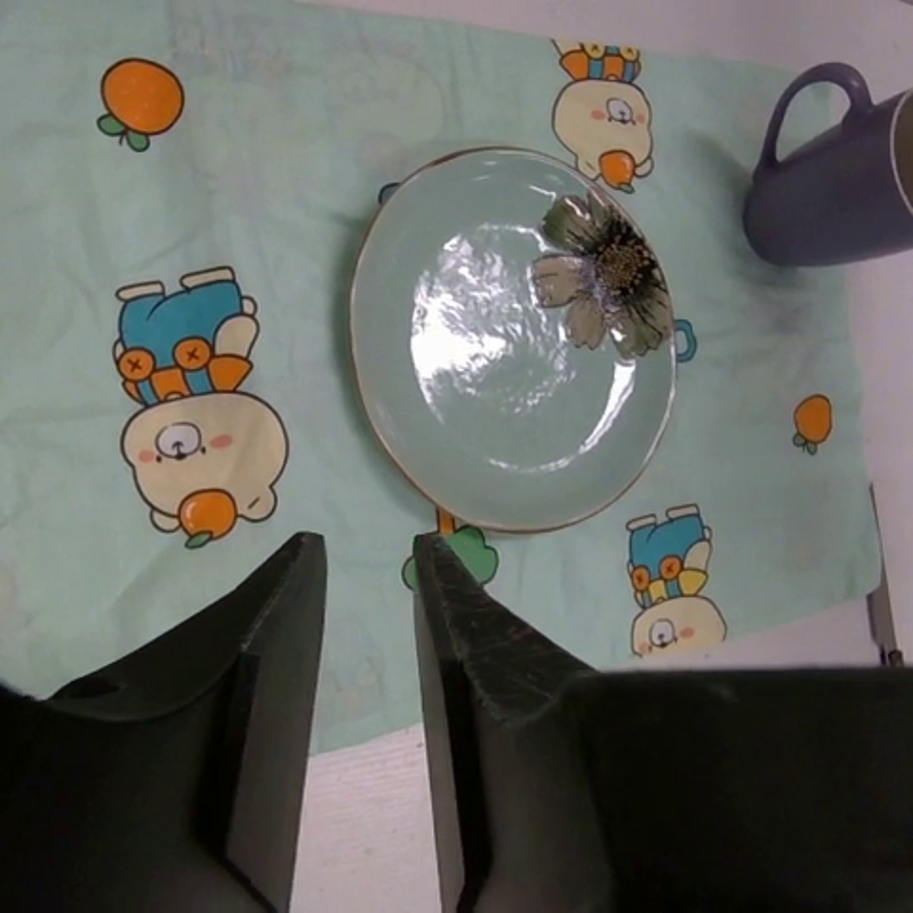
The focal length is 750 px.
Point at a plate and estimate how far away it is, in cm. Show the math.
Position in the image: (522, 428)
Edge pixels: (443, 158), (571, 524)
Span in pixels = sqrt((571 - 443)^2 + (524 - 158)^2) = 388 px
Actual span: about 20.0 cm
Distance = focal length * actual span / span in pixels = 750 * 20.0 / 388 = 38.7 cm
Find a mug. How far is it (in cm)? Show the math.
Position in the image: (875, 189)
Edge pixels: (864, 80), (864, 257)
Span in pixels = 257 - 80 = 177 px
Actual span: about 9.3 cm
Distance = focal length * actual span / span in pixels = 750 * 9.3 / 177 = 39.4 cm
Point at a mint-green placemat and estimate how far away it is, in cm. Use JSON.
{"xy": [42, 191], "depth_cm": 31.1}
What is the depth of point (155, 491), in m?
0.326
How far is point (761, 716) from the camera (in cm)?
3.3
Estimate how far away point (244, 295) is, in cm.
34.3
